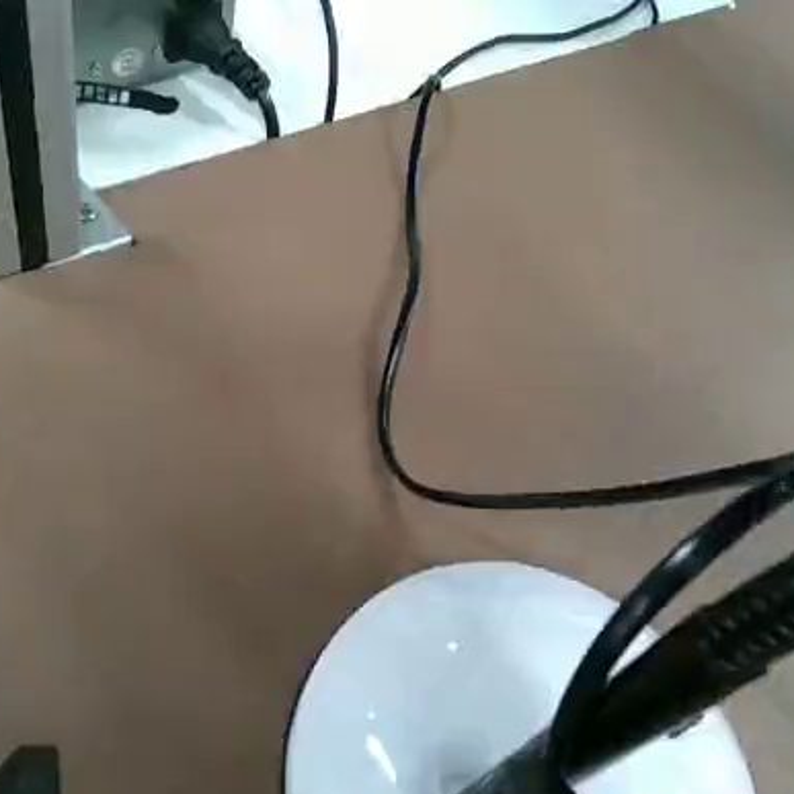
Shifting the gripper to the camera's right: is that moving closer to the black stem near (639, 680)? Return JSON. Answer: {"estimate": "yes"}
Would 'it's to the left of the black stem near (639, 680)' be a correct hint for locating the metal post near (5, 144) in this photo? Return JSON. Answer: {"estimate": "yes"}
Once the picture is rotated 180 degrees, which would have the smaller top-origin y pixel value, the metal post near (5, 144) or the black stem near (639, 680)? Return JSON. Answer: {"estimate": "the black stem"}
